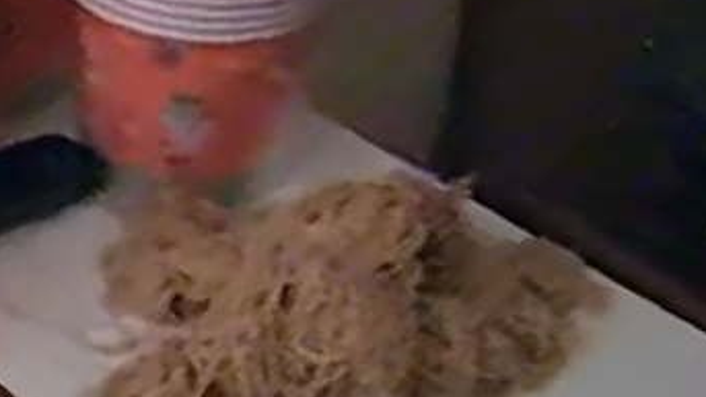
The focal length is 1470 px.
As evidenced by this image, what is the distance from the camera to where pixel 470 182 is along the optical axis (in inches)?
42.61

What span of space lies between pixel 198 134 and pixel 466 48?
0.187 meters

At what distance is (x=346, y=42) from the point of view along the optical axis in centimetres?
104.5

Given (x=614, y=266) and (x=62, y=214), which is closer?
(x=62, y=214)

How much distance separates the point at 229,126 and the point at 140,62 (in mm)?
70

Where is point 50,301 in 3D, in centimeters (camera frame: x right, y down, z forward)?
(-18.1, 6.2, 87.5)

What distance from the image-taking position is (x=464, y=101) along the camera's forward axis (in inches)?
40.05

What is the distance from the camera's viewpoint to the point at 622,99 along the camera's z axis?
0.940 metres

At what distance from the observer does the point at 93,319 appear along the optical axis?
33.75 inches

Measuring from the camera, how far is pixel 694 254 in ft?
3.405

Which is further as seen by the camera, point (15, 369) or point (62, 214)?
point (62, 214)

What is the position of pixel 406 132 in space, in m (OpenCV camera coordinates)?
(0.039, -0.048, 1.073)

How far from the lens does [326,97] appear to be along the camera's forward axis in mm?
1095

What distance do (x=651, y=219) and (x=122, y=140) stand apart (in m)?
0.363

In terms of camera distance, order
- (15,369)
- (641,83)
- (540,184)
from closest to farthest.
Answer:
1. (15,369)
2. (641,83)
3. (540,184)

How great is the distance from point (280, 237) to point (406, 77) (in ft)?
0.912

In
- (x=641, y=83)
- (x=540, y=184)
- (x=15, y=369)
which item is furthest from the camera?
(x=540, y=184)

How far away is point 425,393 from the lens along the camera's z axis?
0.803 meters

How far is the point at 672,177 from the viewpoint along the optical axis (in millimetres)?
989

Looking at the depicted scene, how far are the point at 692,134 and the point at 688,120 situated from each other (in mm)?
15

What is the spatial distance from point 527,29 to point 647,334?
8.20 inches

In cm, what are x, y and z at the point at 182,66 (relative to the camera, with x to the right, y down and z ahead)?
(-10.9, -8.4, 93.1)

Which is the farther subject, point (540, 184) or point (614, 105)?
point (540, 184)
